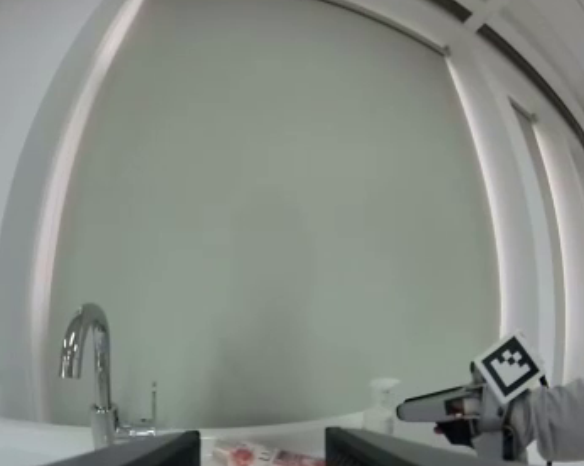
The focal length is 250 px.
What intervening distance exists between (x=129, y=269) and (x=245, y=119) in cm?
52.1

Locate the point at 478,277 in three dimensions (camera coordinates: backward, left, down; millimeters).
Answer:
(-871, -715, 130)

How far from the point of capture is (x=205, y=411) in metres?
0.442

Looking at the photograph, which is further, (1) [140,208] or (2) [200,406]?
(1) [140,208]

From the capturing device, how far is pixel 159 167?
1.996ft

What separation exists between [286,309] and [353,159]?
513 mm

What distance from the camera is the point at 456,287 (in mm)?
810

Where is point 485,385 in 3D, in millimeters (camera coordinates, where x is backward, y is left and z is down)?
(-225, -232, 158)

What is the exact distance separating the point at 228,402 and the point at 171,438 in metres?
0.516

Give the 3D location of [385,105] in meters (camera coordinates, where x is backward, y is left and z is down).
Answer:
(-0.978, -0.359, -0.501)

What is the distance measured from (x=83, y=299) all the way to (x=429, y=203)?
3.493ft

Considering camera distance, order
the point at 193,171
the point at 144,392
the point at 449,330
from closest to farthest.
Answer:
the point at 144,392, the point at 193,171, the point at 449,330

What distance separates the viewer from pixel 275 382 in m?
0.518

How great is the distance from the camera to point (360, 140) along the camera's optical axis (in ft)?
2.806

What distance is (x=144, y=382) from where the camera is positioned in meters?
0.424

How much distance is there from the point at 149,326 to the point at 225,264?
8.87 inches

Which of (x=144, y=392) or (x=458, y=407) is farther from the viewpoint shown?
(x=144, y=392)

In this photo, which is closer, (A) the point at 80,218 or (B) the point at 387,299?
(A) the point at 80,218

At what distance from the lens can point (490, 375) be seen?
0.732 ft

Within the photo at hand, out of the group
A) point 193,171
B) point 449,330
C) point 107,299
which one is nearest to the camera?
point 107,299

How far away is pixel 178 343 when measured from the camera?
480mm

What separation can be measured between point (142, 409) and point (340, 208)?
28.21 inches

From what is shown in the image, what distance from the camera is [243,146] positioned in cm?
70.4
